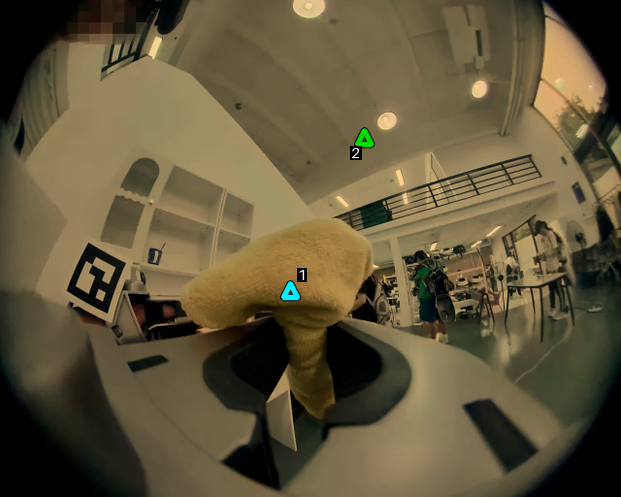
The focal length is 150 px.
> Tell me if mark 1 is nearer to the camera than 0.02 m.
nope
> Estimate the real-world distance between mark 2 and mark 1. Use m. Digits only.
5.20
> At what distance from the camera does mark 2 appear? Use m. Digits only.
3.69
